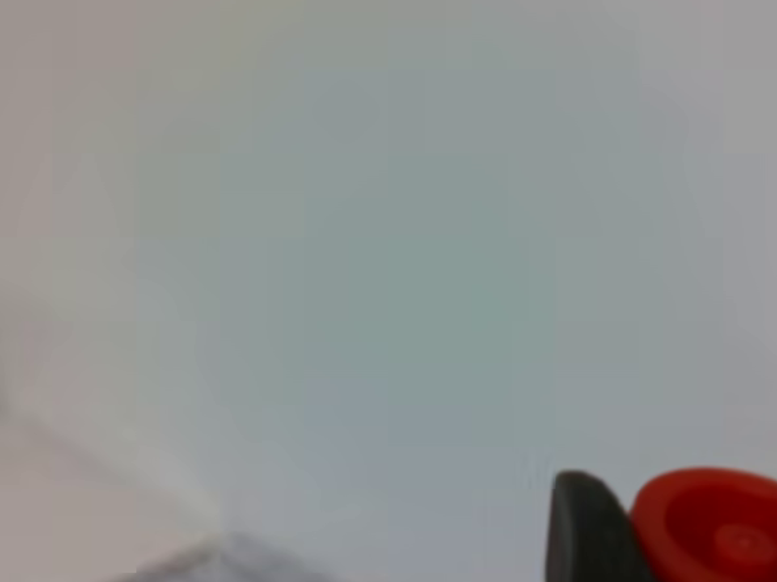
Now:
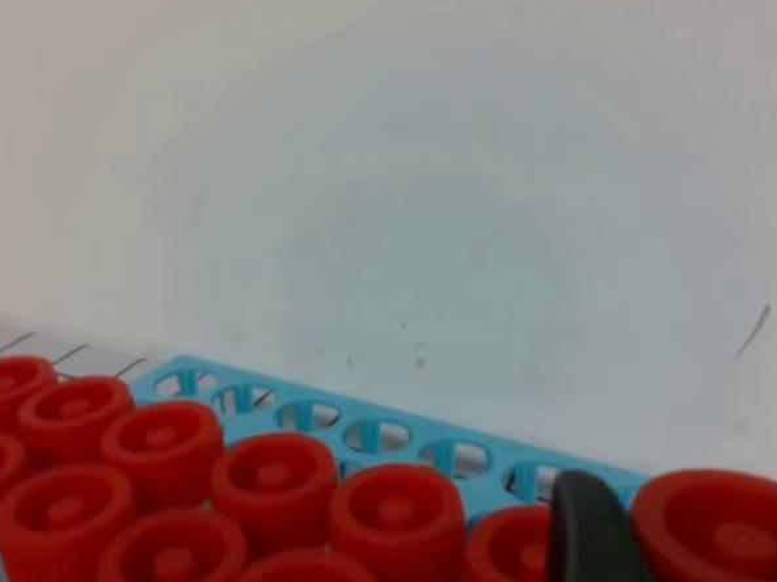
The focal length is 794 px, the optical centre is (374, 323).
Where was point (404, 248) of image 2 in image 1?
out of view
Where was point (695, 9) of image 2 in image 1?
out of view
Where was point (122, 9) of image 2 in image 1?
[453, 398]
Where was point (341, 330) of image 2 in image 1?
out of view
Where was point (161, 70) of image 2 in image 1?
[479, 447]
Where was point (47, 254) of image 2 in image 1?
[364, 555]
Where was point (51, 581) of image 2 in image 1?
out of view
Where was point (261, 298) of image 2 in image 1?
out of view
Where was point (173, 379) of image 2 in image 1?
out of view
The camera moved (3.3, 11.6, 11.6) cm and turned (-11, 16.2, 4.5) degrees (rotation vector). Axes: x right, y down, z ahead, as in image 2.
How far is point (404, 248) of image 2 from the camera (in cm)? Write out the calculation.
In image 1: out of view, so can't triangulate
Estimated depth ≈ 40.5 cm
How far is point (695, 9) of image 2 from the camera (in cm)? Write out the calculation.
In image 1: out of view, so can't triangulate
Estimated depth ≈ 30.8 cm
